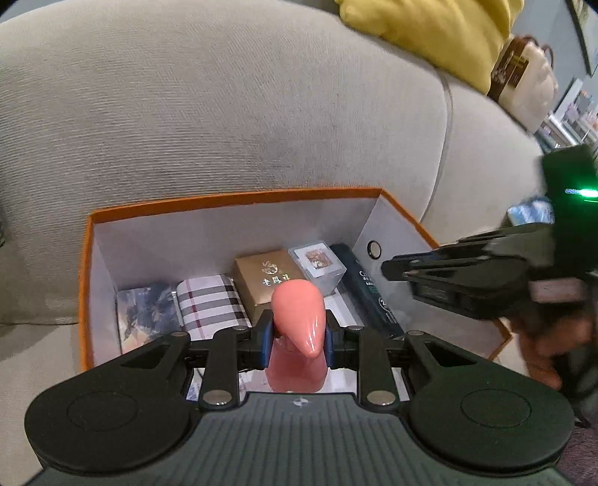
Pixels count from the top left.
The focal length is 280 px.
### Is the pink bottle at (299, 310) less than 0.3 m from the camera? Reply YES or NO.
YES

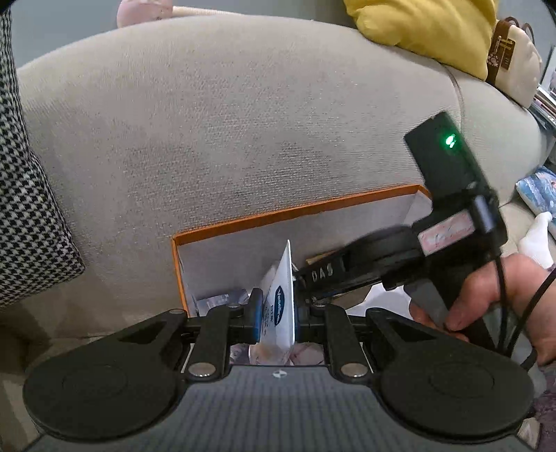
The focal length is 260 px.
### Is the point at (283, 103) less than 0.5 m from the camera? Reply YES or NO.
YES

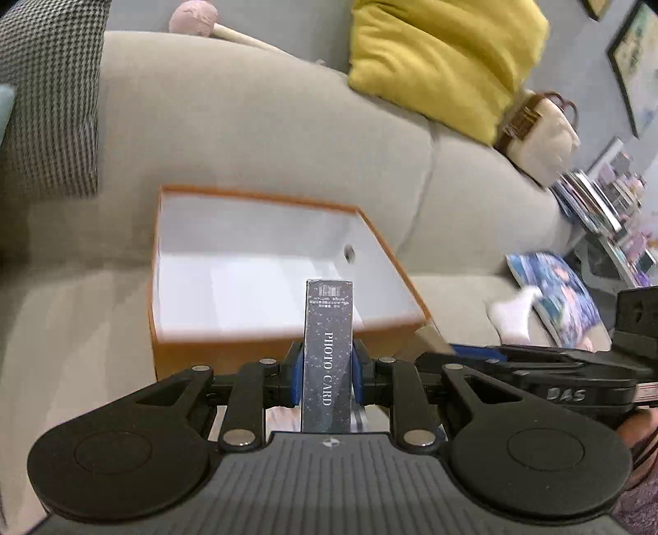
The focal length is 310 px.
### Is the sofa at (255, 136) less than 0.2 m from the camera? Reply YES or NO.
NO

